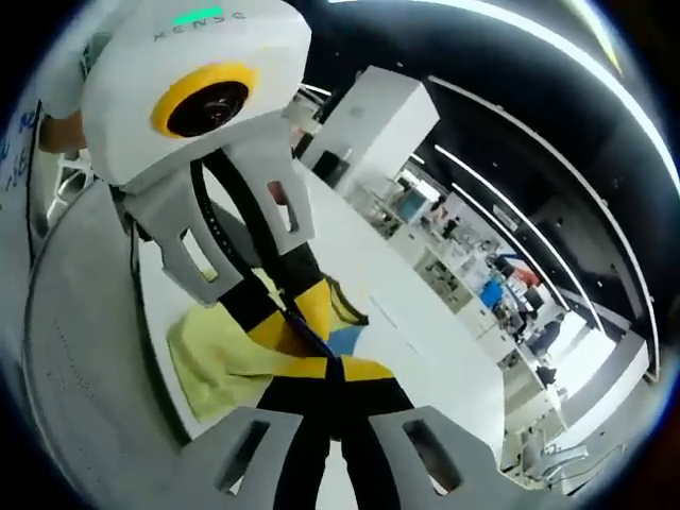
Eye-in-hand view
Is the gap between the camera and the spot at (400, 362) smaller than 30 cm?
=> no
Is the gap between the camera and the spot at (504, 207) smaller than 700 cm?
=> yes
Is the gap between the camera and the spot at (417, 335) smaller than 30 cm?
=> no
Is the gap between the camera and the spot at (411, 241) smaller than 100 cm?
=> no
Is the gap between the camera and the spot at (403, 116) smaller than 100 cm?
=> no
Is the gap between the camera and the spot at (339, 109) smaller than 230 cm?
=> no
